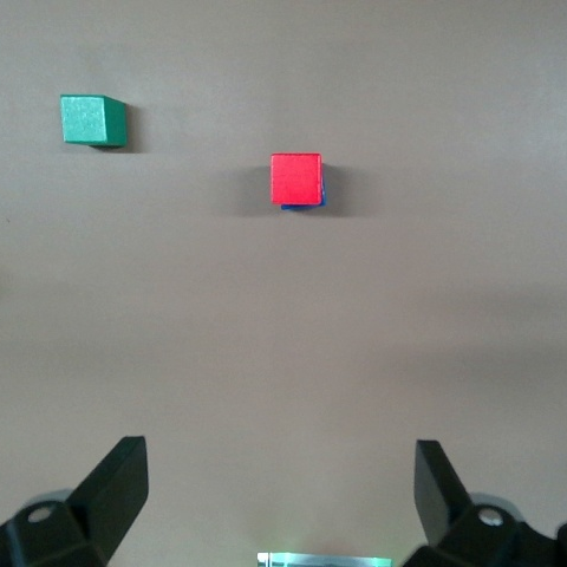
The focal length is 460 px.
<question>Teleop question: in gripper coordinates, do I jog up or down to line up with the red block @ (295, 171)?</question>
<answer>up</answer>
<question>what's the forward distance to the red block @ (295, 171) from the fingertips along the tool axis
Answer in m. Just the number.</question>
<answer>0.309</answer>
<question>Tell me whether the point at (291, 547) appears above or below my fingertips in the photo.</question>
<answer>below</answer>
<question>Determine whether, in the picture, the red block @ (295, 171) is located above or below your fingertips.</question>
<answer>above</answer>
